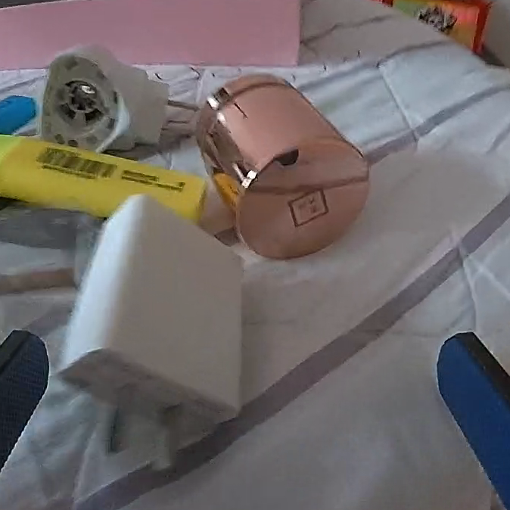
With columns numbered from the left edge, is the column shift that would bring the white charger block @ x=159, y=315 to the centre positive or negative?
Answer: positive
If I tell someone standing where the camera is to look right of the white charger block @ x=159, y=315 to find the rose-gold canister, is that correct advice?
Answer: yes
